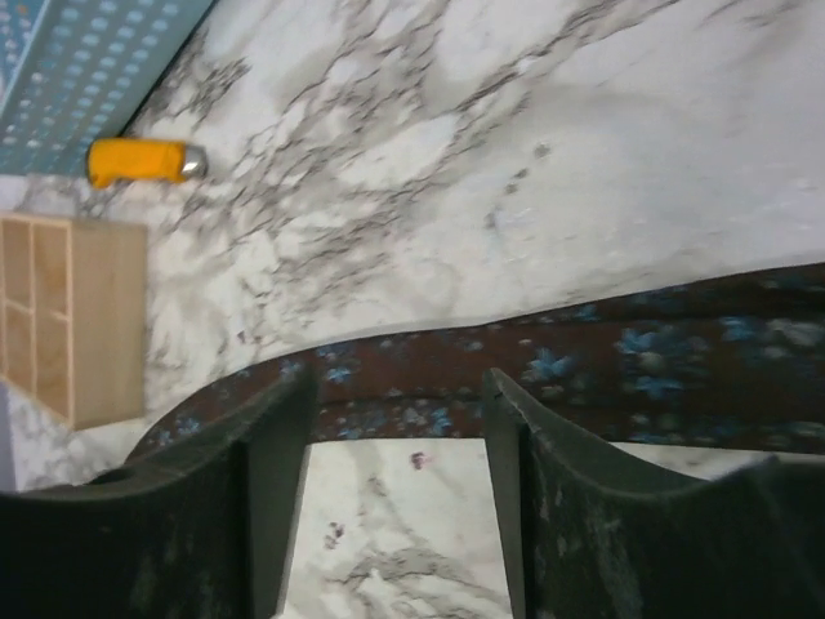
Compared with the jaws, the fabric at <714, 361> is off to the right.
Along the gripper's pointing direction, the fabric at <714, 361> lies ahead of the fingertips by 1 cm.
